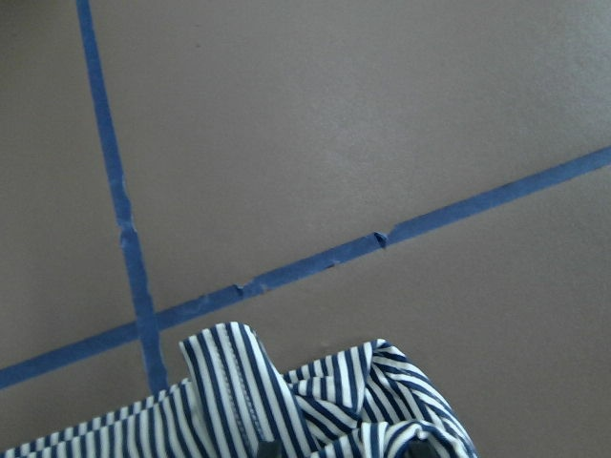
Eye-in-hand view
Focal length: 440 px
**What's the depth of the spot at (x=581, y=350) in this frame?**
0.201 m

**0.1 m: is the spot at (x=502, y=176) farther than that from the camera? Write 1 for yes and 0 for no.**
1

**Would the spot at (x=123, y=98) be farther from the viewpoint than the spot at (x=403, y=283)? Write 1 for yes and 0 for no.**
1

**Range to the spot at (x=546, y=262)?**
0.221 m

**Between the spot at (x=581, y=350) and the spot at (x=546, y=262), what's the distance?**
0.044 m

